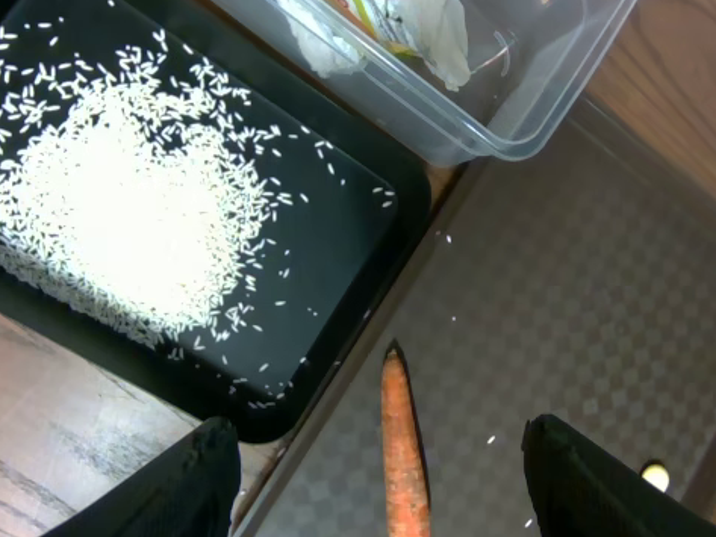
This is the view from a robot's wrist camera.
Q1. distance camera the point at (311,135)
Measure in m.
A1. approx. 0.32 meters

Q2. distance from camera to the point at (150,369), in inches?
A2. approx. 12 inches

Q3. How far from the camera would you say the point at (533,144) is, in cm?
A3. approx. 24 centimeters

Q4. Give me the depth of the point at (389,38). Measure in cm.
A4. approx. 29 centimeters

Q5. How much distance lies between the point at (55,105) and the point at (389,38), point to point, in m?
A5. approx. 0.20 meters

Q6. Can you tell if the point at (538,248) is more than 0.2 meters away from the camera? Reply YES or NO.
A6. YES

